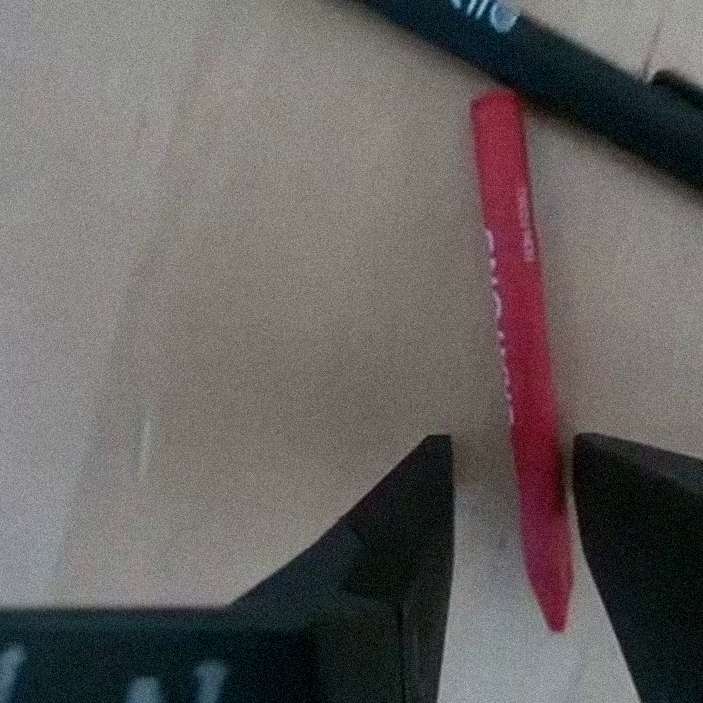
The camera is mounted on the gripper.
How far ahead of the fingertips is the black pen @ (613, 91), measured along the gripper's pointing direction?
0.4 inches.
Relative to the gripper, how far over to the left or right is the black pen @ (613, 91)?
Right 0.6 inches.
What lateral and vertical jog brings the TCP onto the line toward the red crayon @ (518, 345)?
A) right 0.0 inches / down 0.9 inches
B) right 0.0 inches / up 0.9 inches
B) right 0.0 inches / up 0.9 inches
